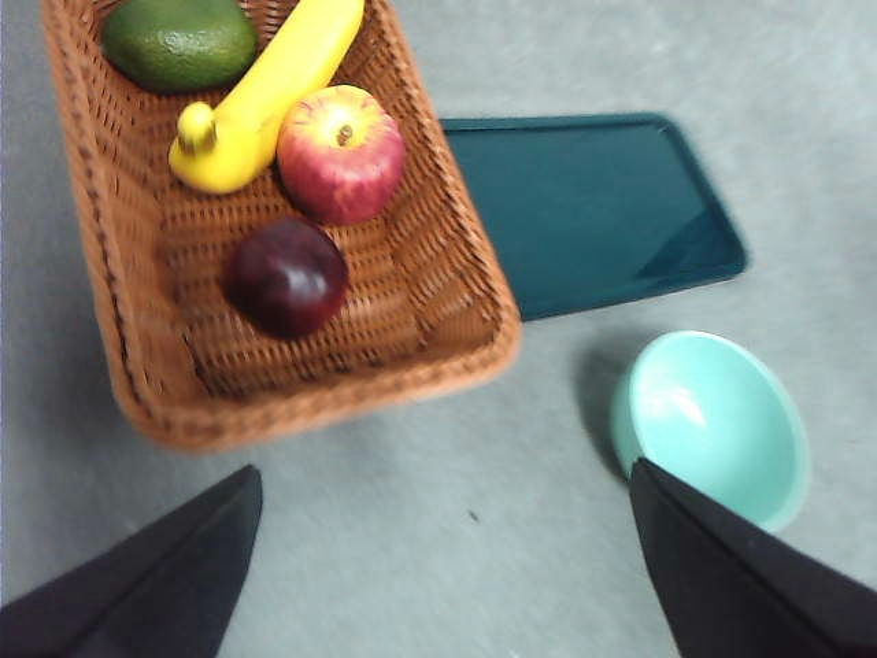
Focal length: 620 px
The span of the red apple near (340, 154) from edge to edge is 2.7 inches.
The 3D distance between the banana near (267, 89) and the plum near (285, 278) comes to 4.8 inches.
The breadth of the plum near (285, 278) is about 2.2 inches.
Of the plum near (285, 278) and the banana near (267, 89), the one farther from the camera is the banana.
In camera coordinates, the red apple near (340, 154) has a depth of 12.9 inches.
